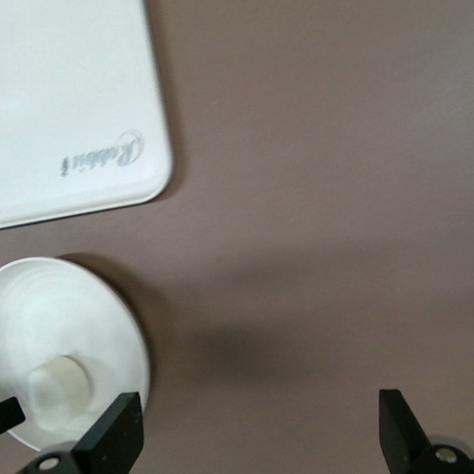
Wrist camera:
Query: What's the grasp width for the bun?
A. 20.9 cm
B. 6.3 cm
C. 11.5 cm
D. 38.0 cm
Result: B
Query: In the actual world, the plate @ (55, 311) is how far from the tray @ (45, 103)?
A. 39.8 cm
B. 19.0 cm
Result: B
